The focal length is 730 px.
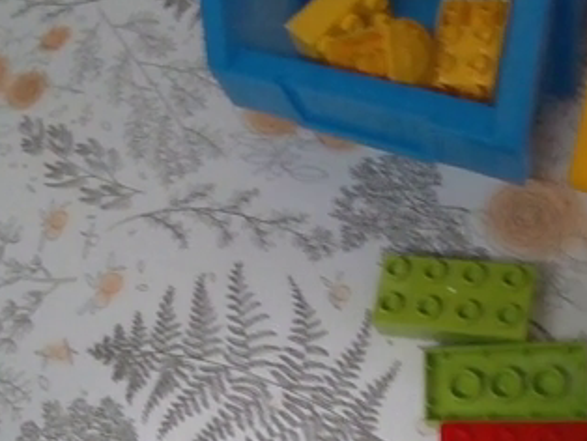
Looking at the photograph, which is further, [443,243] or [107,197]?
[107,197]

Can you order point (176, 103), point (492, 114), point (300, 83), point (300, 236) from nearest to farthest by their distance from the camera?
point (492, 114), point (300, 83), point (300, 236), point (176, 103)

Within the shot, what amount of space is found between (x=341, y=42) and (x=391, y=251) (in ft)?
0.337

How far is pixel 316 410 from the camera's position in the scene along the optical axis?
1.032 ft

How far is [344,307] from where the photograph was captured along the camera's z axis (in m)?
0.332

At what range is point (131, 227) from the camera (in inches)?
15.48

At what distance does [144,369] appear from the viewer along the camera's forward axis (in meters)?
0.352

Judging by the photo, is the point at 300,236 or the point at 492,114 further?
the point at 300,236

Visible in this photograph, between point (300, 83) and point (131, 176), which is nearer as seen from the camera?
point (300, 83)

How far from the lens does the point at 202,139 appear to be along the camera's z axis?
404 millimetres

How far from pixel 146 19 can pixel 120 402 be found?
0.237 meters

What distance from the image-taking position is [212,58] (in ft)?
1.124

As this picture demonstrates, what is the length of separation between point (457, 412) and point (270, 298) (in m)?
0.105

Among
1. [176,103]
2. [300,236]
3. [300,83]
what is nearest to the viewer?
[300,83]

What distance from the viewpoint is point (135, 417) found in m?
0.342

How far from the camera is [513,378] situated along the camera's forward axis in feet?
0.932

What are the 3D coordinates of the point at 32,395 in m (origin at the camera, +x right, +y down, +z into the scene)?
(-0.133, 0.089, 0.367)

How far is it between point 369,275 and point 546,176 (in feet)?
0.299

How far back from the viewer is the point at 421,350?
0.311 metres

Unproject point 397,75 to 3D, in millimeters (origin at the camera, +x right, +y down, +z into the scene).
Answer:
(47, -64, 335)

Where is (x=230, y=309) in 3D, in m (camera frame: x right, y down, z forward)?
(-0.030, 0.043, 0.352)

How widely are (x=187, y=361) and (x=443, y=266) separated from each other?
0.131m

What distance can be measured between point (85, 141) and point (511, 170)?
251mm
